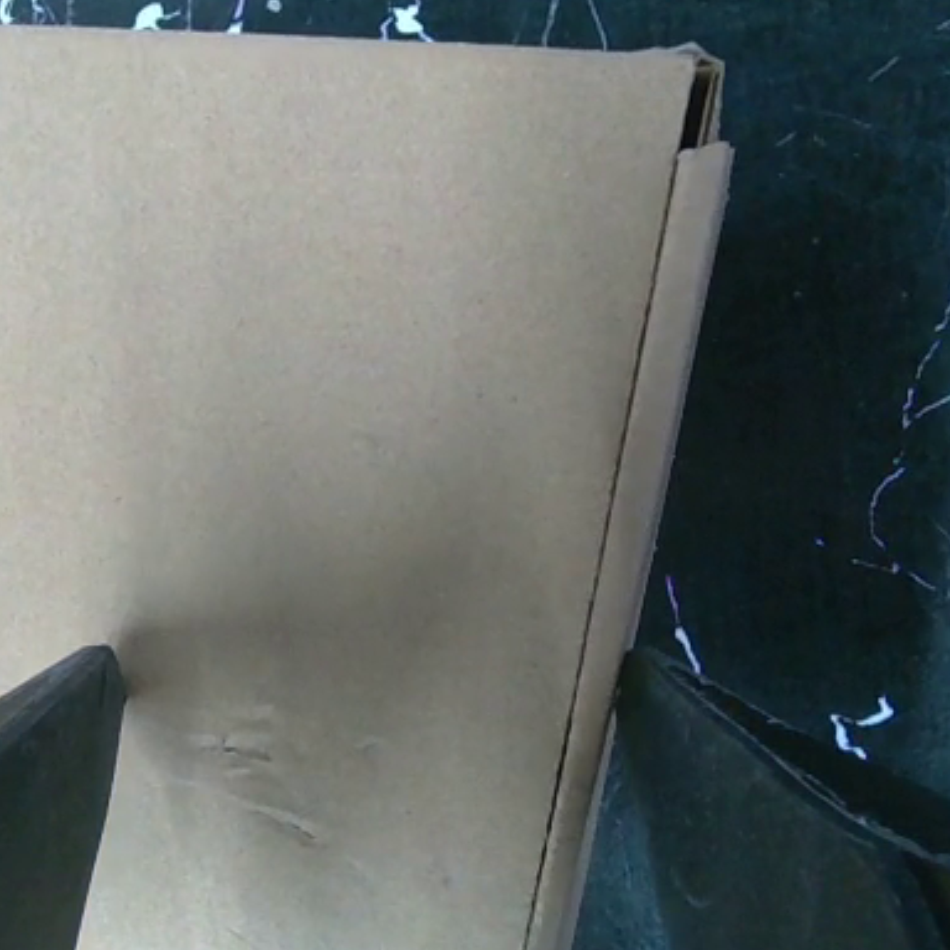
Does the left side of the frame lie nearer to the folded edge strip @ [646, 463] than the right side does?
no

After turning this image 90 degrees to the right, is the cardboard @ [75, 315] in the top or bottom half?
top

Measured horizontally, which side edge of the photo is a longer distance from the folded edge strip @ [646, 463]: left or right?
left

